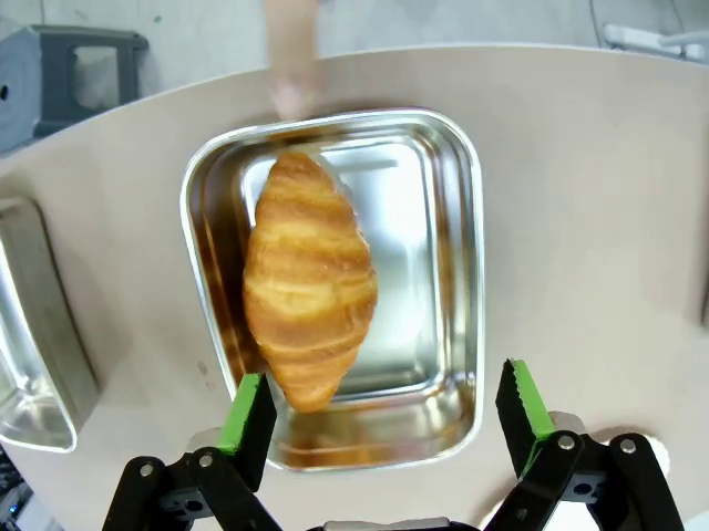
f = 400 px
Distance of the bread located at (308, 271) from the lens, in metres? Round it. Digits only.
0.18
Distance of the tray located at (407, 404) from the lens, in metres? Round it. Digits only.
0.25
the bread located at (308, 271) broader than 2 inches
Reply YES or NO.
YES.
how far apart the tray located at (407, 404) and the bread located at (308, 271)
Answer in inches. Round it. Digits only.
5
